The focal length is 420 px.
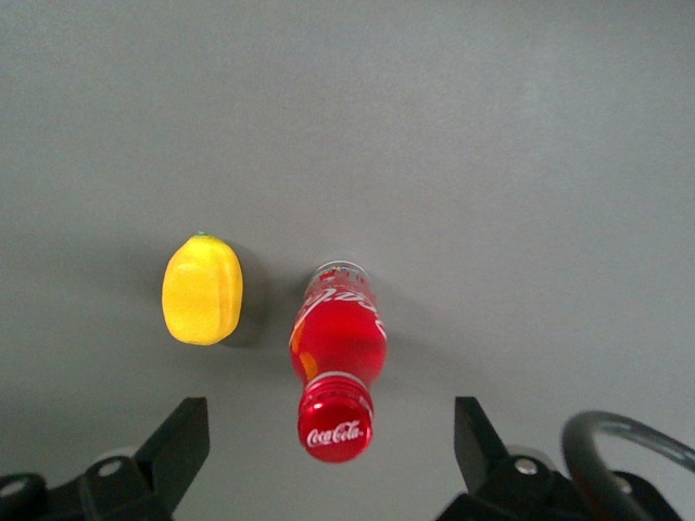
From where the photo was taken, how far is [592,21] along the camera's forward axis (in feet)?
0.966

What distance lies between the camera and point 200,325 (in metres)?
0.279

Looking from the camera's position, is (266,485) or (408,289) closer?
(408,289)

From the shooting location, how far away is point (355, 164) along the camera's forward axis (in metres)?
0.306

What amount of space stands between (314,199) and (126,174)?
137 millimetres

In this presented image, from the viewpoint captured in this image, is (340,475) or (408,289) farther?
(340,475)

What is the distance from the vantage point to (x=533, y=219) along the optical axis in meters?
0.319

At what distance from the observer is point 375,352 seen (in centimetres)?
19.2

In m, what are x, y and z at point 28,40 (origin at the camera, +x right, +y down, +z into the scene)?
(-0.220, -0.150, 0.282)

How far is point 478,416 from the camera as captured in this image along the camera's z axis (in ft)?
0.397

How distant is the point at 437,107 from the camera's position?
0.987 feet

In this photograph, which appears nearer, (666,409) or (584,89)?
(584,89)

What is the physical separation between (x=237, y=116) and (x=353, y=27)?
0.335ft

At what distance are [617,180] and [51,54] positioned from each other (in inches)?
16.39

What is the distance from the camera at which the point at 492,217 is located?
31.7 cm

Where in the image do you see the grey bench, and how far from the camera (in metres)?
[521, 141], 0.308 metres

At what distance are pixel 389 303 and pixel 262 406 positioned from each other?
13.3 cm

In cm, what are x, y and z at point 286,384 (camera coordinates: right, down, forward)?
(-5.3, 9.9, 33.5)
